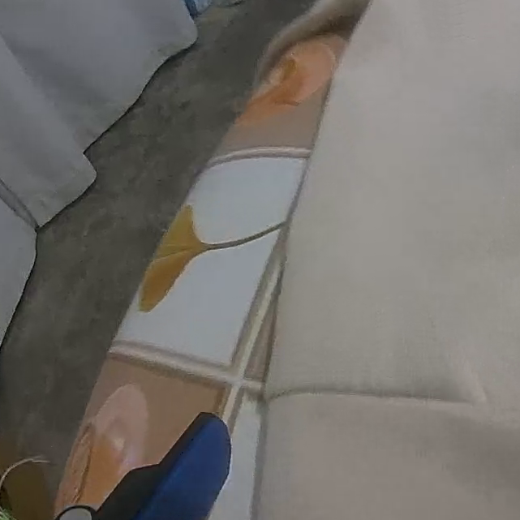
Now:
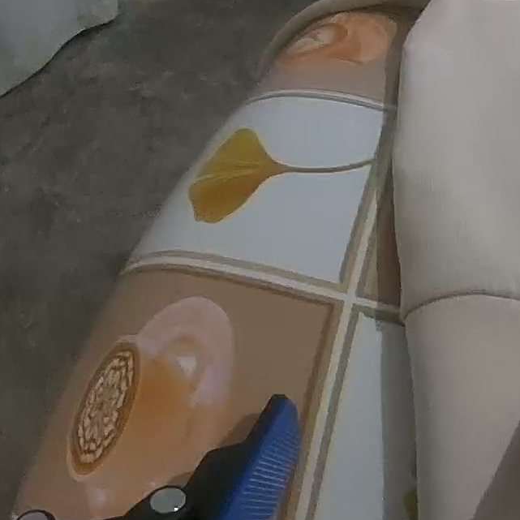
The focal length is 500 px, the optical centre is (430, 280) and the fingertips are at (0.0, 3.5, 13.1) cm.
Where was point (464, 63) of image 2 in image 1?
[401, 78]
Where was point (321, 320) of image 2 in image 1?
[212, 401]
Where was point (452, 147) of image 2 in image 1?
[354, 196]
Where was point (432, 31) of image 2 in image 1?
[366, 48]
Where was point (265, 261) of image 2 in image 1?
[178, 347]
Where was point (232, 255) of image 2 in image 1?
[156, 343]
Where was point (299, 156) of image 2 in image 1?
[220, 231]
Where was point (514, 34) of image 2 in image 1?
[479, 20]
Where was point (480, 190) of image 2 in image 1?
[371, 247]
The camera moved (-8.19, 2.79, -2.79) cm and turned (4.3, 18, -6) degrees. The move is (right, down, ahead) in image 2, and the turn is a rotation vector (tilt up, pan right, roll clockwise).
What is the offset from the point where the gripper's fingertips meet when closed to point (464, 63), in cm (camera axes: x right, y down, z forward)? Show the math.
Match in image 1: (401, 78)
Lens distortion: large, but it mostly cancels out here
Corrected for the turn = (401, 78) rotated by (-4.3, -18, 6) degrees = (259, 99)
Parallax in x = 259 - 464 = -205 px
Pixels from centre = 259 - 430 = -171 px
Depth = (focal length * move right - pixels from centre * move ahead) / parallax = (500 * (-8.19) - (-171) * (-2.79)) / (-205) = (-4095 - 477.09) / (-205) = -4572.09 / (-205) = 22.3 cm
Right of the camera ≈ 1.6 cm
Down from the camera ≈ -10.4 cm
From the fingertips = (right, down, depth) - fingertips = (1.6, -10.4, 22.3) - (0.0, 3.5, 13.1) = (1.6, -13.9, 9.2) cm
Would the fingertips close on that exact spot? no
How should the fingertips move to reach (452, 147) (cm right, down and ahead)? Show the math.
Match in image 1: (354, 196)
Lens distortion: small
Corrected for the turn = (354, 196) rotated by (-4.3, -18, 6) degrees = (190, 211)
Parallax in x = 190 - 452 = -262 px
Pixels from centre = 190 - 430 = -240 px
Depth = (focal length * move right - pixels from centre * move ahead) / parallax = (500 * (-8.19) - (-240) * (-2.79)) / (-262) = (-4095 - 669.6) / (-262) = -4764.6 / (-262) = 18.2 cm
Right of the camera ≈ 0.8 cm
Down from the camera ≈ -5.0 cm
From the fingertips = (right, down, depth) - fingertips = (0.8, -5.0, 18.2) - (0.0, 3.5, 13.1) = (0.8, -8.5, 5.1) cm
Would the fingertips close on that exact spot? no
